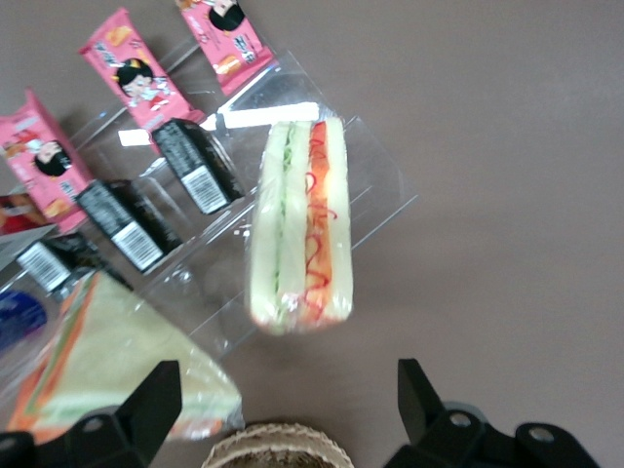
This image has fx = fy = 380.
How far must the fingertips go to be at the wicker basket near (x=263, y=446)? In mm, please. 305
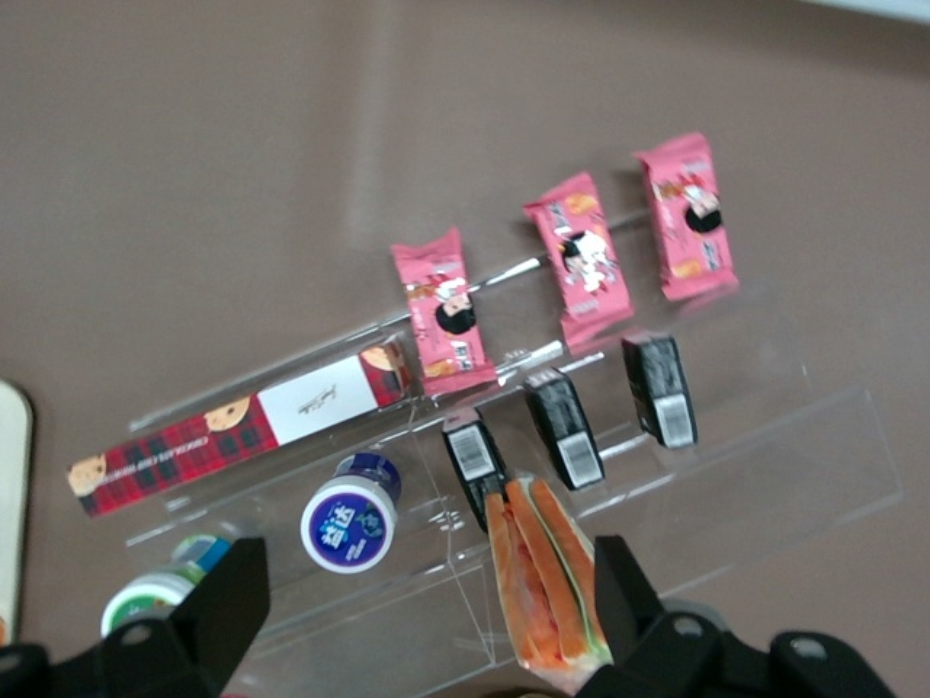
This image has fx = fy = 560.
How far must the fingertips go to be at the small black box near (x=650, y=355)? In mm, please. 239
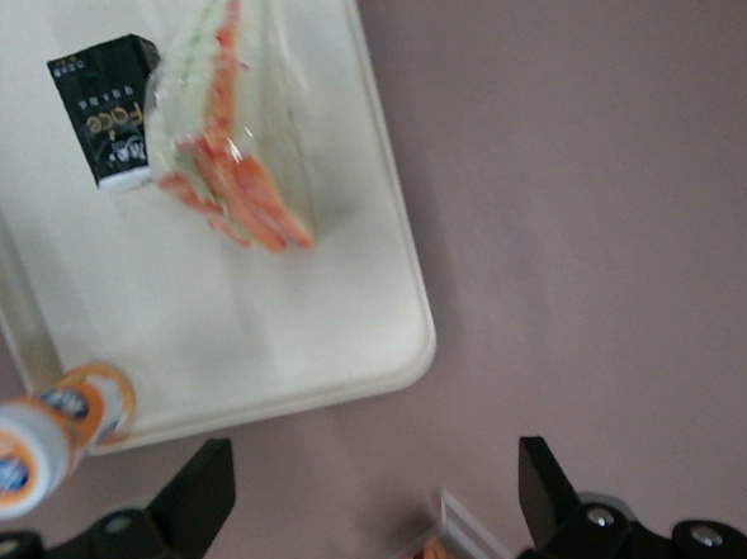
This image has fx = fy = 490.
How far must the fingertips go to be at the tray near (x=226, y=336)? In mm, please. 197
